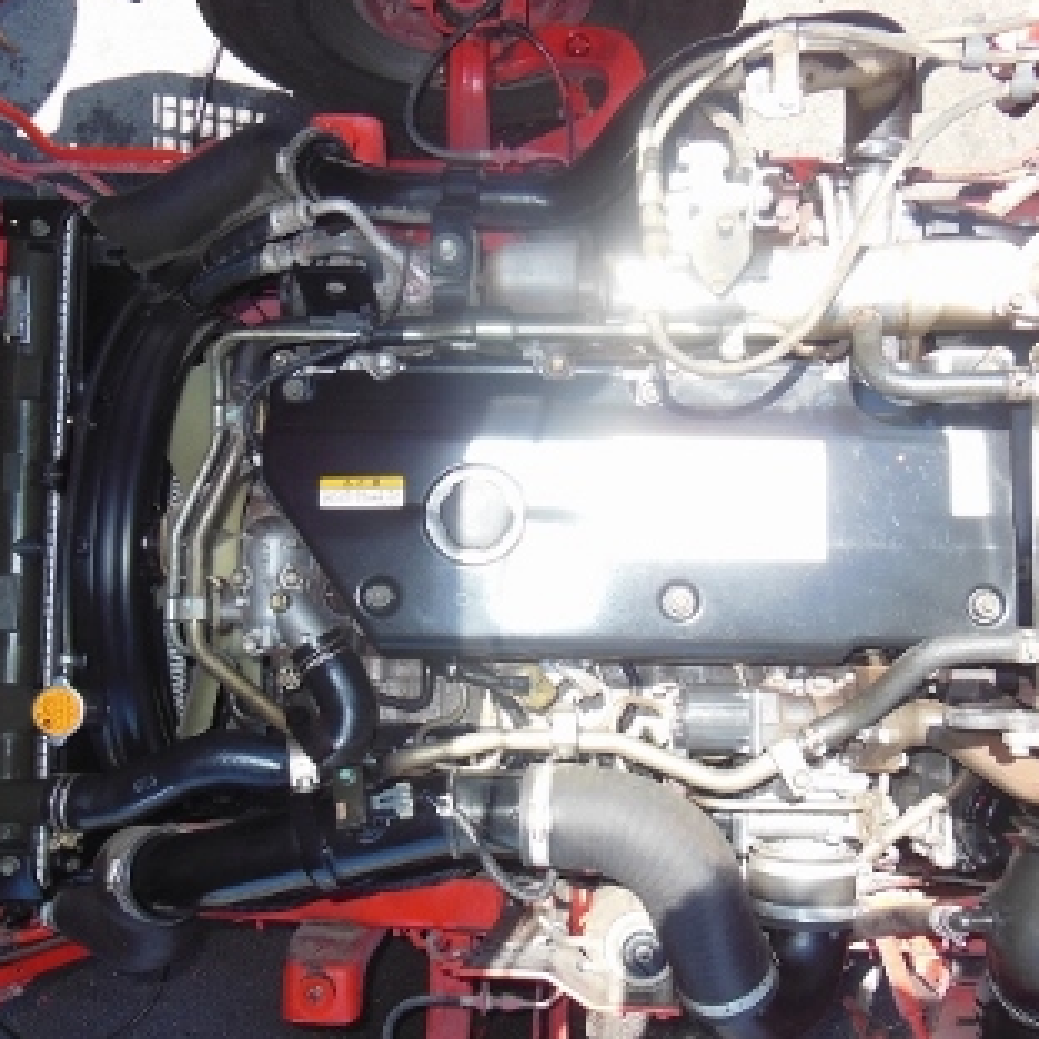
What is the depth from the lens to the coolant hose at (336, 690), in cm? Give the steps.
Opposite edges: (334, 629), (338, 767)
True size parallel to the image plane: about 13.2 cm
Size in pixels = sqrt((338 - 334)^2 + (767 - 629)^2) = 138 px
Focal length: about 1150 px
Depth = focal length * true size / size in pixels = 1150 * 13.2 / 138 = 110.0 cm
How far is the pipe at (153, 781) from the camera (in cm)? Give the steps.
Opposite edges: (49, 807), (287, 751)
True size parallel to the image plane: about 23.6 cm
Size in pixels = sqrt((287 - 49)^2 + (807 - 751)^2) = 244 px
Depth = focal length * true size / size in pixels = 1150 * 23.6 / 244 = 111.2 cm
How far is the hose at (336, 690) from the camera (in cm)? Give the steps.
Opposite edges: (334, 628), (338, 768)
True size parallel to the image plane: about 13.3 cm
Size in pixels = sqrt((338 - 334)^2 + (768 - 628)^2) = 140 px
Depth = focal length * true size / size in pixels = 1150 * 13.3 / 140 = 109.2 cm
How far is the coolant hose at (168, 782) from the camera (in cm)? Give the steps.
Opposite edges: (49, 807), (287, 750)
True size parallel to the image plane: about 23.6 cm
Size in pixels = sqrt((287 - 49)^2 + (807 - 750)^2) = 245 px
Depth = focal length * true size / size in pixels = 1150 * 23.6 / 245 = 110.8 cm
